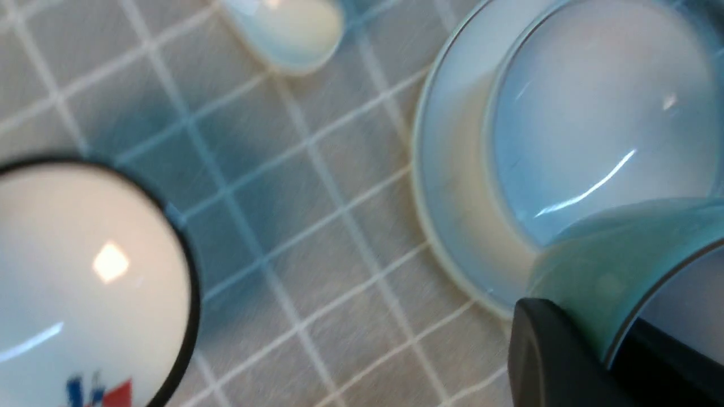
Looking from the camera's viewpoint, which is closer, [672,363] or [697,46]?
[672,363]

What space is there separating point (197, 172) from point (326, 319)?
0.10 meters

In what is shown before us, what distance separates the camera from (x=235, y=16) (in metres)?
0.24

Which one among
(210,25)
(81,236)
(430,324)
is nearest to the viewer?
(81,236)

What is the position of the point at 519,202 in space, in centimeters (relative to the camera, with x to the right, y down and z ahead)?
(7.9, -0.4, 26.0)

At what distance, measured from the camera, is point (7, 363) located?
0.659ft

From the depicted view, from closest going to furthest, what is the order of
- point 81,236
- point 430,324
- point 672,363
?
point 672,363, point 81,236, point 430,324

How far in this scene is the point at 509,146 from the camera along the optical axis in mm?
259

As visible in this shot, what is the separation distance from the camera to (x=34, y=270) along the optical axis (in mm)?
210

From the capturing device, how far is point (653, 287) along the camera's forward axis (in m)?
0.10

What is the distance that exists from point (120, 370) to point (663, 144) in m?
0.29

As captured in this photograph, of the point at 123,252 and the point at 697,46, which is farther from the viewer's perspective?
the point at 697,46

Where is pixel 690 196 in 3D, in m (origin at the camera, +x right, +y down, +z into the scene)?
(0.177, -0.007, 0.278)

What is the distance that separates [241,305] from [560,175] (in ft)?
0.58

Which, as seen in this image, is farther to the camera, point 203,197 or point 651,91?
point 651,91

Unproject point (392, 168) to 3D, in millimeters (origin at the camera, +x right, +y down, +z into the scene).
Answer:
(15, -21, 262)

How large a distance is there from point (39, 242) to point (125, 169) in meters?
0.05

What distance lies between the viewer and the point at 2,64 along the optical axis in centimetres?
22.6

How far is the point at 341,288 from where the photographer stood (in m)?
0.26

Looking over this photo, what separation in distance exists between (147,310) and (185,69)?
111mm

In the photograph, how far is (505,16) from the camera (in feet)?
0.83

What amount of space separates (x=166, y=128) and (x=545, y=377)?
0.681 ft

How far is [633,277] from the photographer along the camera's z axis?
10.0cm
